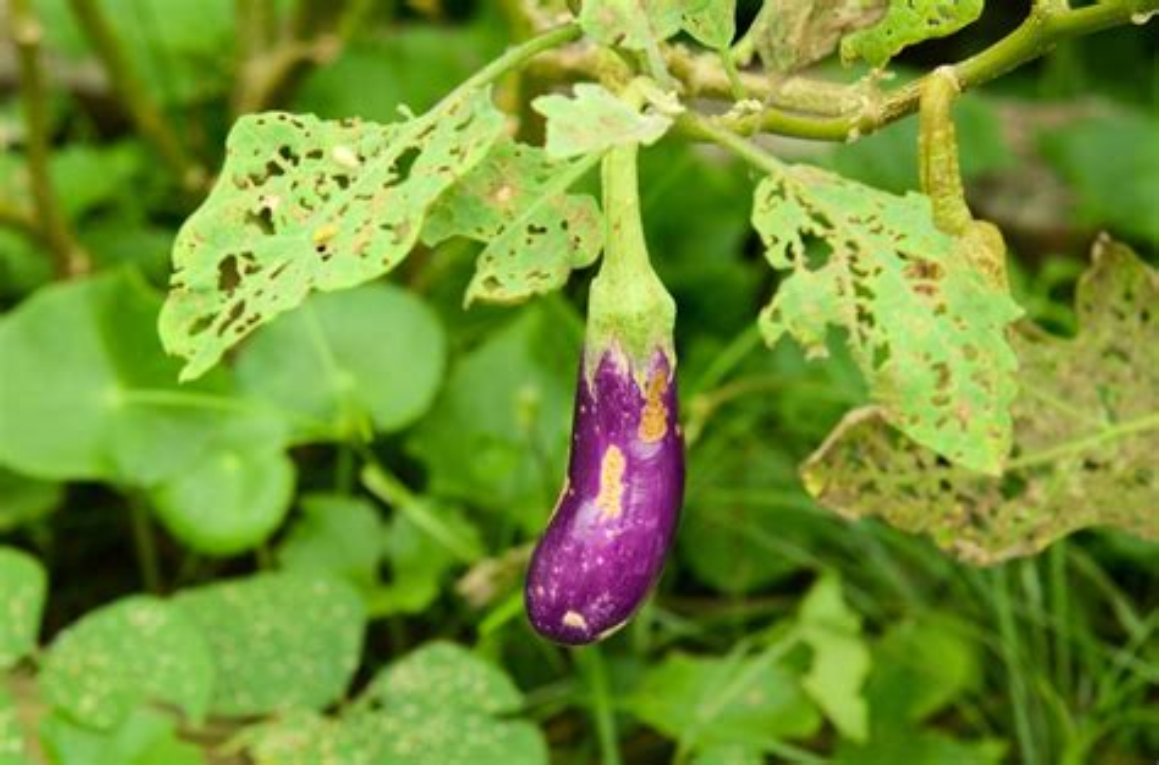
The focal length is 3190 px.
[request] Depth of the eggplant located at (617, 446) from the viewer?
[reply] 94.8 centimeters
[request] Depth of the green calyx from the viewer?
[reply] 92.7 centimeters
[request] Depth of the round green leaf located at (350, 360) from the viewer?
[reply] 144.1 centimeters
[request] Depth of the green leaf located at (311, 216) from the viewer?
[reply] 95.1 centimeters
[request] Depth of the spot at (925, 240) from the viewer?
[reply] 93.3 centimeters
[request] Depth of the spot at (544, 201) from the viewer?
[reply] 95.1 centimeters
